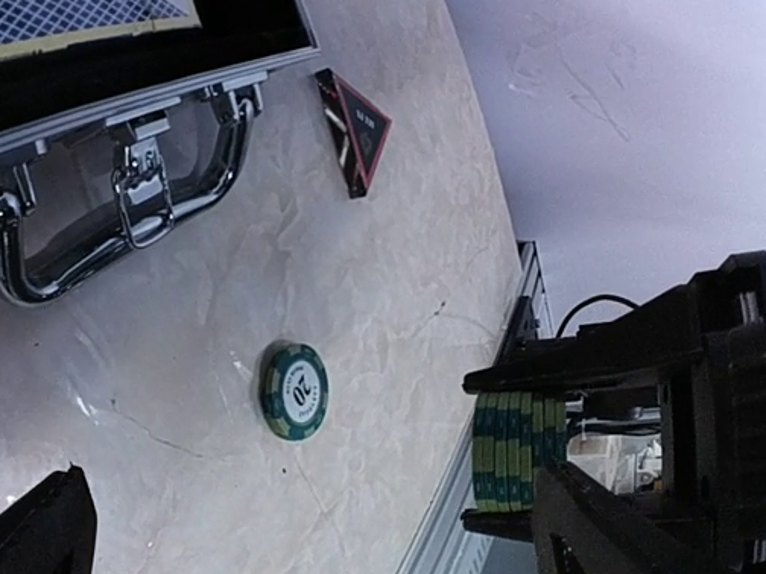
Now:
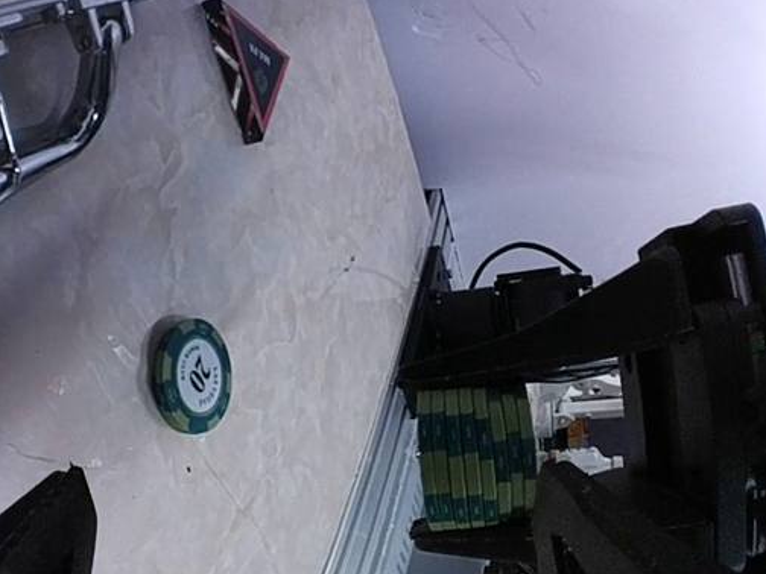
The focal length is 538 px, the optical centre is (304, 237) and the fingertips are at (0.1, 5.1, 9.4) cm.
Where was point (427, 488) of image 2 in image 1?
[475, 466]
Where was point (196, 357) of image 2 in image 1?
[300, 376]
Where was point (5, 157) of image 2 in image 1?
[162, 204]
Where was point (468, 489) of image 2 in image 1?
[509, 470]
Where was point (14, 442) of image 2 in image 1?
[148, 427]
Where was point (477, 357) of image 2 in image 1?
[527, 366]
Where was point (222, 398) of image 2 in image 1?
[319, 413]
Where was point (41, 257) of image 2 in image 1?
[182, 283]
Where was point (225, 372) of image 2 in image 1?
[323, 392]
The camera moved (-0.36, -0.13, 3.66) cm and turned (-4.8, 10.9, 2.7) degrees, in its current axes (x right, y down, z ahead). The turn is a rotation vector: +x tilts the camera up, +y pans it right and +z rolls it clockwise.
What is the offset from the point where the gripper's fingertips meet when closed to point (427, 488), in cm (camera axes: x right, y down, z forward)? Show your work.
Match in image 1: (475, 466)
Lens distortion: too large to triangulate
Depth by eye ≈ 11.5 cm
Right of the camera ≈ 2.9 cm
Down from the camera ≈ 5.9 cm
Offset = (right, down, depth) − fingertips = (2.9, 5.9, 11.5) − (0.1, 5.1, 9.4) = (2.8, 0.8, 2.1) cm
Is that point where the fingertips would close? maybe
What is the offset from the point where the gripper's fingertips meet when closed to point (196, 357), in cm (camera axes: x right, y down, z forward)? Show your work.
Match in image 1: (300, 376)
Lens distortion: small
Without the rotation = (300, 376) rotated by (4.8, -10.9, -2.7) degrees = (203, 333)
Shift in y = 333 − 357 = -24 px
Pixels from centre = 333 − 237 = 96 px
Depth = (focal length × move down − pixels from centre × move ahead) ÷ shift = (538 × (-0.13) − 96 × 3.66) ÷ (-24) = (-69.94 − 351.36) ÷ (-24) = -421.3 ÷ (-24) = 17.6 cm
Right of the camera = (x − centre x) × depth ÷ focal length = (196 − 304) × 17.6 ÷ 538 = -3.5 cm
Down from the camera = (y − centre y) × depth ÷ focal length = (357 − 237) × 17.6 ÷ 538 = 3.9 cm
Offset = (right, down, depth) − fingertips = (-3.5, 3.9, 17.6) − (0.1, 5.1, 9.4) = (-3.6, -1.2, 8.2) cm
Is that point where the fingertips would close? no
